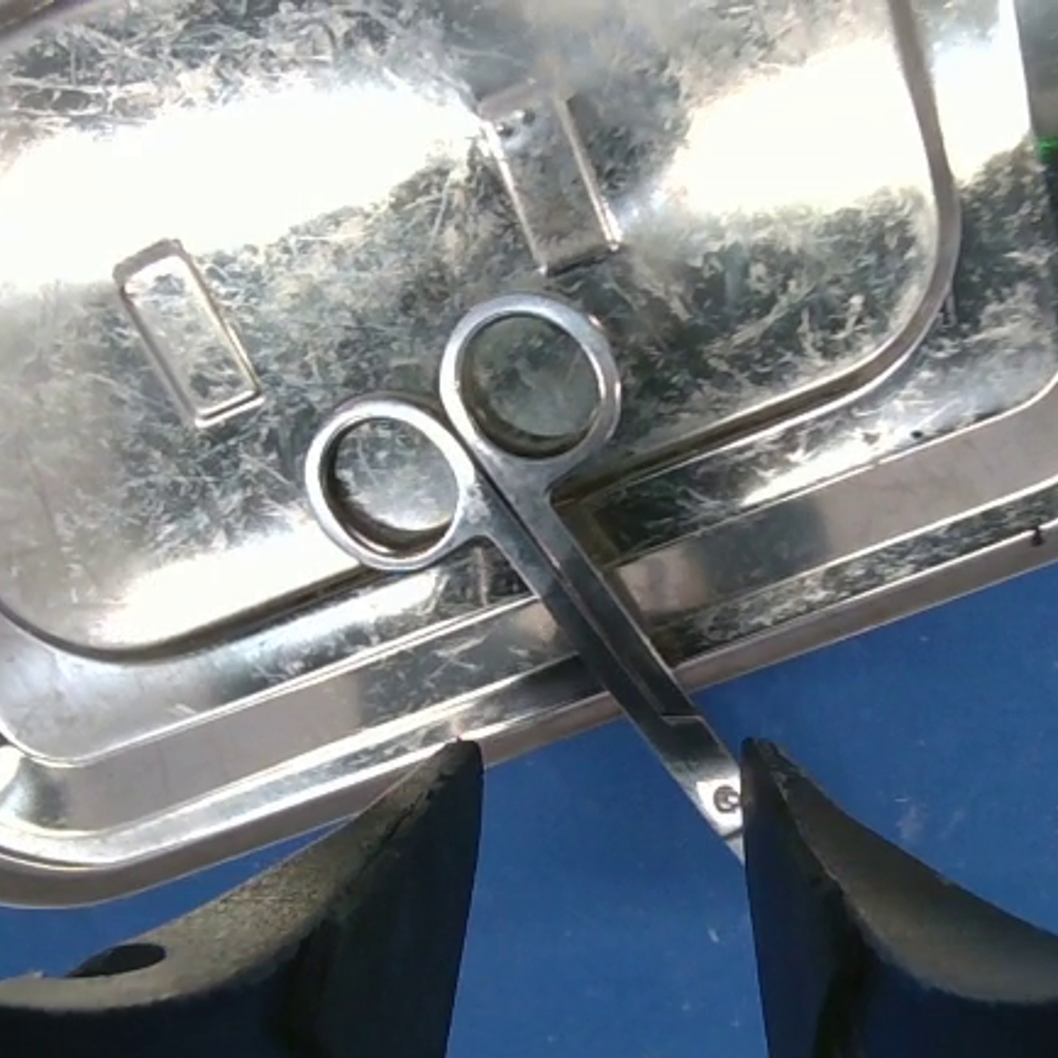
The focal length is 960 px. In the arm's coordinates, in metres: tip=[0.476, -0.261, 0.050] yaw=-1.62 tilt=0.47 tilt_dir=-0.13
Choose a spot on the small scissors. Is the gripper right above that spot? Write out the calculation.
Small scissors: at (507, 487)
Where the gripper would land: (612, 690)
Offset right in the image: about -0.016 m
Offset up in the image: about 0.036 m
Image right, in the arm's axes = (cos(yaw), sin(yaw)) = (cos(-1.62), sin(-1.62)) = (-0.049, -0.999)
Image up, in the arm's axes = (-sin(yaw), cos(yaw)) = (0.999, -0.049)
Move = offset right * image right + offset up * image up = -0.016 * (-0.049, -0.999) + 0.036 * (0.999, -0.049) = (0.037, 0.014) m
New position = tip + move = (0.476, -0.261) + (0.037, 0.014) = (0.513, -0.247) m
Length of the move = sqrt(0.037^2 + 0.014^2) = 0.040 m
Lined up (within 0.02 m)? 0.040 >= 0.02, so no
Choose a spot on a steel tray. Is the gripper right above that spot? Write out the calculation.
Steel tray: at (907, 257)
Where the gripper would land: (612, 690)
Offset right in the image: about 0.047 m
Offset up in the image: about 0.071 m
Image right, in the arm's axes = (cos(yaw), sin(yaw)) = (cos(-1.62), sin(-1.62)) = (-0.049, -0.999)
Image up, in the arm's axes = (-sin(yaw), cos(yaw)) = (0.999, -0.049)
Move = offset right * image right + offset up * image up = 0.047 * (-0.049, -0.999) + 0.071 * (0.999, -0.049) = (0.069, -0.050) m
New position = tip + move = (0.476, -0.261) + (0.069, -0.050) = (0.545, -0.311) m
Length of the move = sqrt(0.069^2 + (-0.050)^2) = 0.085 m
Lined up (within 0.02 m)? 0.085 >= 0.02, so no
